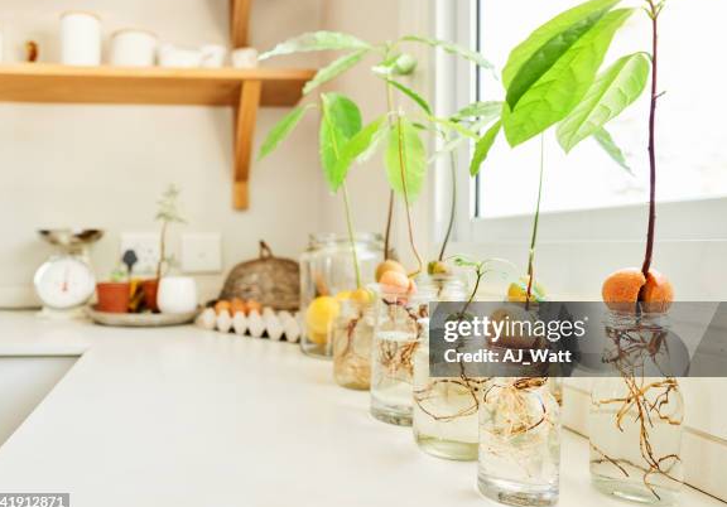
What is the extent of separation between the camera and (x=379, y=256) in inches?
43.3

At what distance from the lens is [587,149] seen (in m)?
0.71

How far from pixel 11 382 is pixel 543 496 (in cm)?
102

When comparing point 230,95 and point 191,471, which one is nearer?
point 191,471

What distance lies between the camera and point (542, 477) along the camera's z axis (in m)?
0.42

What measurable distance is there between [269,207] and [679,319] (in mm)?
1415

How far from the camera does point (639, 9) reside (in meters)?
0.35

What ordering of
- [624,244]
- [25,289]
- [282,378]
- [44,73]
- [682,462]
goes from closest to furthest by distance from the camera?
[682,462] < [624,244] < [282,378] < [44,73] < [25,289]

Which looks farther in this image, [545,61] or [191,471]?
[191,471]

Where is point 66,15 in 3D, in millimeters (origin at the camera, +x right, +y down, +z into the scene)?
(-754, -603, 1428)

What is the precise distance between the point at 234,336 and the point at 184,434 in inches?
25.7

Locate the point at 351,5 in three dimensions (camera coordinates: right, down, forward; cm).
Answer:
(-3, -61, 139)

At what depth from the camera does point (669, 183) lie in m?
0.55

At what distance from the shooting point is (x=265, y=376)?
33.3 inches

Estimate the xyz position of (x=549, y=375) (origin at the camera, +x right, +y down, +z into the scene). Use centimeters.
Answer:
(14, 9, 43)

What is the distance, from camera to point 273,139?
80 cm

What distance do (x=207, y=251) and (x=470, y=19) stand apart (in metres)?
1.07

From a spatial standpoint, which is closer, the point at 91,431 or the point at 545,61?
the point at 545,61

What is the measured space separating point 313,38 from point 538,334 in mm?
469

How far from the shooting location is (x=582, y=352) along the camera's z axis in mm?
509

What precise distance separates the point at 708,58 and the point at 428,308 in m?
0.35

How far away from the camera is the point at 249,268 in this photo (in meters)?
1.41

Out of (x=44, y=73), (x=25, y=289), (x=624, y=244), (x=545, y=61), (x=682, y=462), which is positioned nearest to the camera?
(x=545, y=61)
